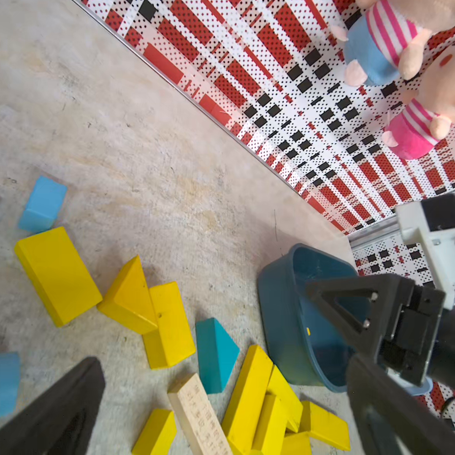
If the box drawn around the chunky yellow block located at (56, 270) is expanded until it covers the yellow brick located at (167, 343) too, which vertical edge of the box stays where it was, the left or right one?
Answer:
Left.
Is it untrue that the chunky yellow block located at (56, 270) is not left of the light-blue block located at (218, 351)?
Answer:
Yes.
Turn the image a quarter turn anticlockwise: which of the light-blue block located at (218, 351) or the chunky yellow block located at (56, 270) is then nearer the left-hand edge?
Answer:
The chunky yellow block.
